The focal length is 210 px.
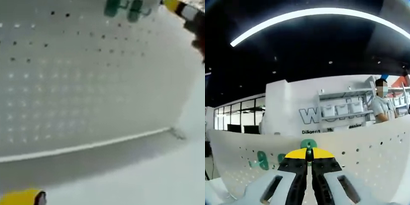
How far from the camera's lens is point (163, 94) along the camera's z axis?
21.53 inches

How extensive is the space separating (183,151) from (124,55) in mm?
324

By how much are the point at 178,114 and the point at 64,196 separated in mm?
439

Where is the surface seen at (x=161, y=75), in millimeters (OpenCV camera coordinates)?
(144, -66, 504)

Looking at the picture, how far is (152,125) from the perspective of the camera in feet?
1.94

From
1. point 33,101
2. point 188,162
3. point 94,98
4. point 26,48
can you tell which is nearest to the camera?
point 26,48

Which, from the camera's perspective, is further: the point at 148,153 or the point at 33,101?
the point at 148,153

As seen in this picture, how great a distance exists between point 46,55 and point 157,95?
1.034ft

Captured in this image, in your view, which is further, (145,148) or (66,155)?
(145,148)

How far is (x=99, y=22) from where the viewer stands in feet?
1.15

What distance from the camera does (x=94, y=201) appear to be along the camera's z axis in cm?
35.8

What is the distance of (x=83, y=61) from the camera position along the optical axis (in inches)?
14.78

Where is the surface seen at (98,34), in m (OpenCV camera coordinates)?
(-0.010, -0.117, 0.362)

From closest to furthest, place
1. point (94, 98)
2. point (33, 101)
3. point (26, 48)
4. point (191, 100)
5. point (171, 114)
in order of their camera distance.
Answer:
point (26, 48) → point (33, 101) → point (94, 98) → point (171, 114) → point (191, 100)

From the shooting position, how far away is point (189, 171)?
482mm

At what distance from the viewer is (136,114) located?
1.733ft

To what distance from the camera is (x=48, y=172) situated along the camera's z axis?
0.40 metres

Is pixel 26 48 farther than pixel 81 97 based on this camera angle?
No

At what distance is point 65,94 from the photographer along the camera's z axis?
1.282 ft

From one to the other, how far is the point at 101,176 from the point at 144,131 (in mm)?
213

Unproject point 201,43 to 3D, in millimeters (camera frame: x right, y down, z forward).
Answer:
(166, -102, 328)

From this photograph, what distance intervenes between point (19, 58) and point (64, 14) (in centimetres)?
9.7

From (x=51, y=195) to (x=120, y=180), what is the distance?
0.484 ft
